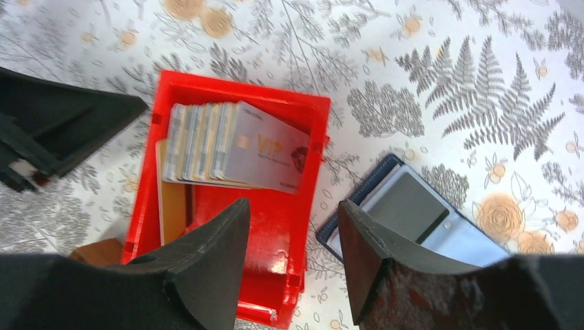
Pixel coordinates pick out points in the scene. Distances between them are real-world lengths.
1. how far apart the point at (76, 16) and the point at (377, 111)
0.308 m
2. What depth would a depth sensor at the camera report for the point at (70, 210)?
0.282 m
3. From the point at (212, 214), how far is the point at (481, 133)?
0.255 m
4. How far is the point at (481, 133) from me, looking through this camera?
0.268 m
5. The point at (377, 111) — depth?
0.273 m
